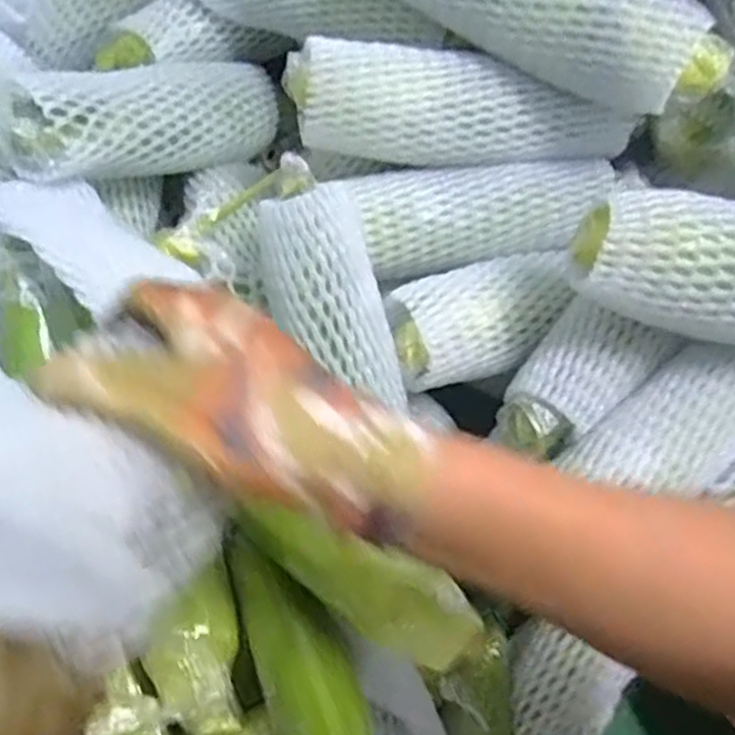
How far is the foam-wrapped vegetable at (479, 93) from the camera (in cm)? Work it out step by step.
Opposite edges: (284, 88), (636, 125)
Actual size ≈ 22.3 cm
Apparent size = √((636 − 284)² + (125 − 88)²) = 354 px
Focal length ≈ 770 px
Distance from the camera = focal length × actual size ÷ apparent size = 770 × 22.3 ÷ 354 = 48.5 cm
